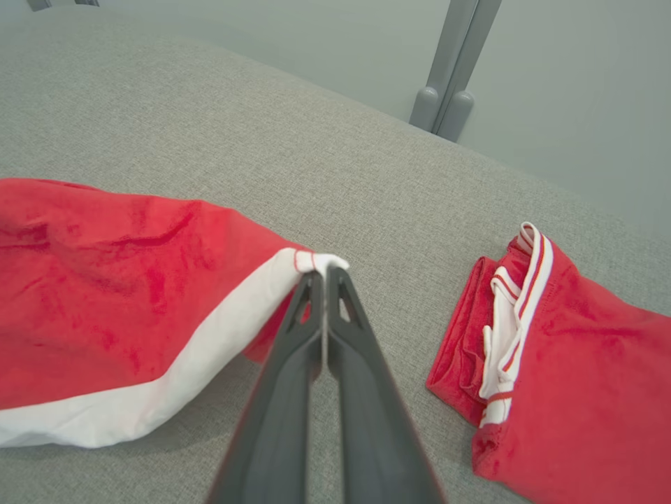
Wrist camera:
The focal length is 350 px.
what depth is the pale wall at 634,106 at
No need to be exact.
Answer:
Approx. 488 millimetres.
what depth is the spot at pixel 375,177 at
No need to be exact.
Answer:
Approx. 311 millimetres.
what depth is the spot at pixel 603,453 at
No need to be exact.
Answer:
Approx. 184 millimetres.
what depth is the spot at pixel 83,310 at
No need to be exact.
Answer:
Approx. 171 millimetres.
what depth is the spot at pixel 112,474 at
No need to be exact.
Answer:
Approx. 185 millimetres.
